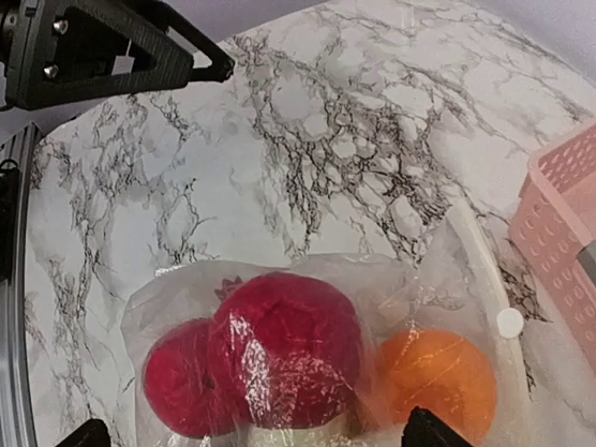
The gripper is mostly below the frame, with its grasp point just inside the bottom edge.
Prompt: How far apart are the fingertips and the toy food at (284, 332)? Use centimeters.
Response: 5.3

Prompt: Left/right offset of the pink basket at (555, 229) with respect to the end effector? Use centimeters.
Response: 18.9 to the right

